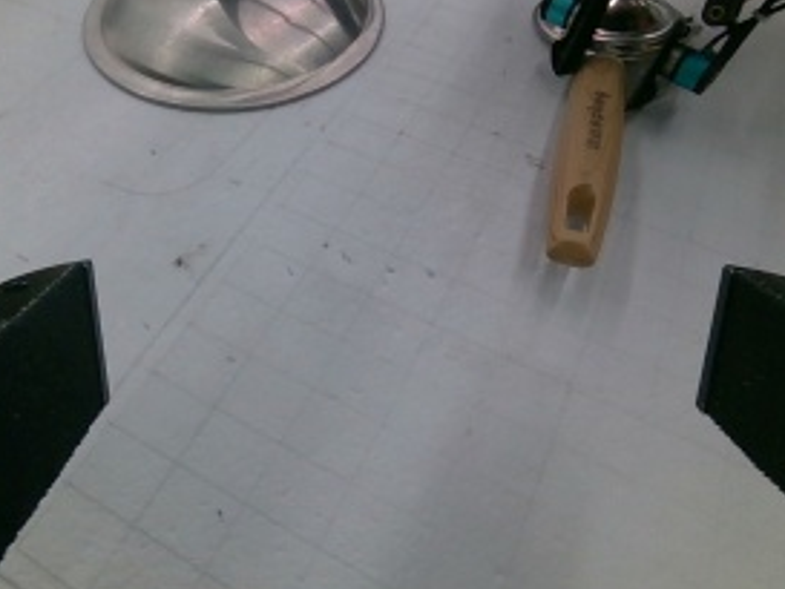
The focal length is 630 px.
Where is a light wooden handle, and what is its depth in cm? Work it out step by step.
Pixel: (590, 153)
Endpoints: (553, 157), (616, 166)
Apparent size = sqrt((616 - 553)^2 + (166 - 157)^2) = 64 px
True size: about 2.2 cm
Distance = focal length * true size / apparent size = 630 * 2.2 / 64 = 21.7 cm
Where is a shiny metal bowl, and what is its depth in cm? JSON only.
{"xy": [634, 18], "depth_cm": 29.3}
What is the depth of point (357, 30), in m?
0.30
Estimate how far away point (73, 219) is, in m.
0.24
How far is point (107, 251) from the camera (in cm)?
22.8
